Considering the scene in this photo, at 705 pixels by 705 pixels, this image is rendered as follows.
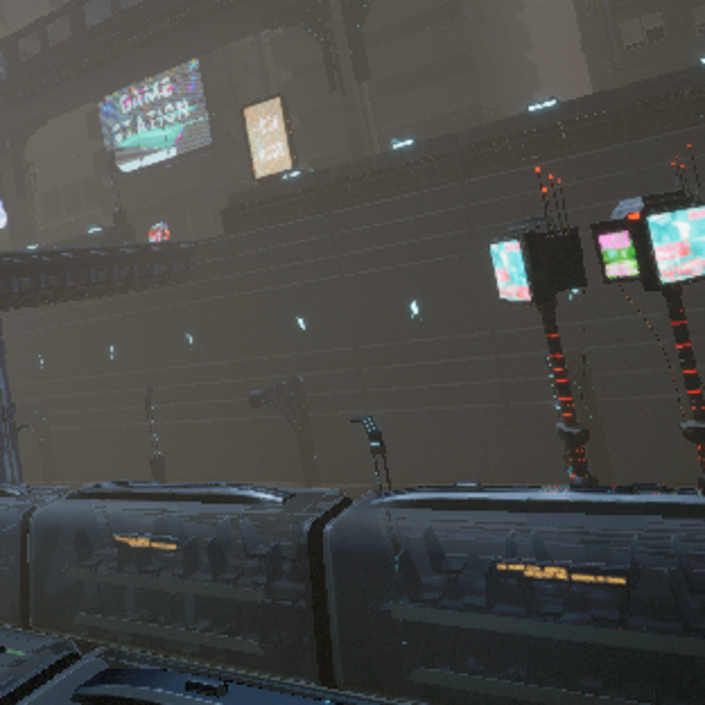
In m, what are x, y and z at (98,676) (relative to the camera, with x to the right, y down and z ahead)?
(-3.00, 3.72, 8.71)

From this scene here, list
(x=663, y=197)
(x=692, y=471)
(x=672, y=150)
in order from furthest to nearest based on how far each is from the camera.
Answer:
(x=692, y=471) > (x=672, y=150) > (x=663, y=197)

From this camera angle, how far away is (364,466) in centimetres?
3352

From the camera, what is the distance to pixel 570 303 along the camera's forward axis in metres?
28.5

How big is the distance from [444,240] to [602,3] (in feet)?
50.2

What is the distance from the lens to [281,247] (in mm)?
33111

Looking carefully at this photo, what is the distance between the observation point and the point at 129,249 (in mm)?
30747

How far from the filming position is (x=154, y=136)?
157ft

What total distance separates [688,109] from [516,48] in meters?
25.2

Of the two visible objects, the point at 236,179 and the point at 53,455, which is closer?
the point at 53,455

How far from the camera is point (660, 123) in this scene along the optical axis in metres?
26.5

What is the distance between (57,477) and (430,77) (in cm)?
3204

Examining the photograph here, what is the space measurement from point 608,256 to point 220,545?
9.87 metres

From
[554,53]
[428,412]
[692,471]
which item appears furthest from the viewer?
[554,53]

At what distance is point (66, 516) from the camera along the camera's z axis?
729 inches

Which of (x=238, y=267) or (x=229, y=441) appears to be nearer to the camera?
(x=238, y=267)

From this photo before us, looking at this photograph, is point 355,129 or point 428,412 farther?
point 355,129

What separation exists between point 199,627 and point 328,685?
4606mm

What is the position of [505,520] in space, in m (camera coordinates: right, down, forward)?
(4.72, 5.26, 26.02)

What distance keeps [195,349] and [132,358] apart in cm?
447

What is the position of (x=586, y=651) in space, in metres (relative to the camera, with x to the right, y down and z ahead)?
(3.91, 5.07, 14.55)

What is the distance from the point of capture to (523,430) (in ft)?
99.2

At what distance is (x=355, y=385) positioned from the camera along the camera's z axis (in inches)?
1289
